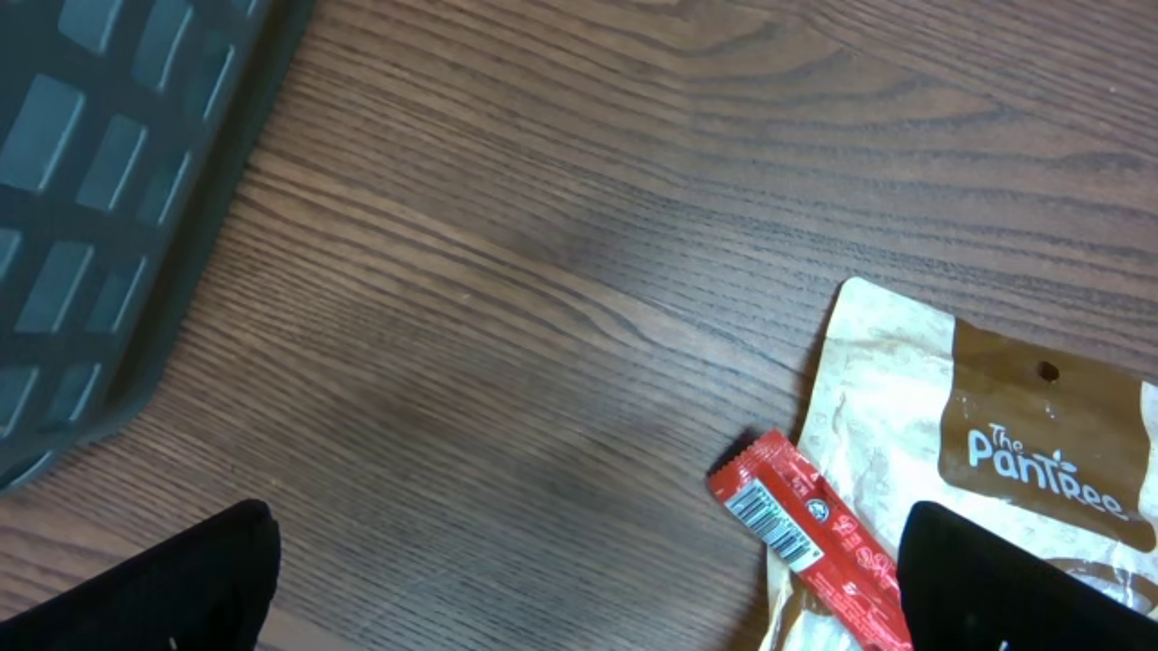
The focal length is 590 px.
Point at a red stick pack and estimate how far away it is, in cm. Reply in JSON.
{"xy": [769, 487], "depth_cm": 20.6}
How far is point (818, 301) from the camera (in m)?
0.222
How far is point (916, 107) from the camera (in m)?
0.226
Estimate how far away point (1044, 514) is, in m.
0.190
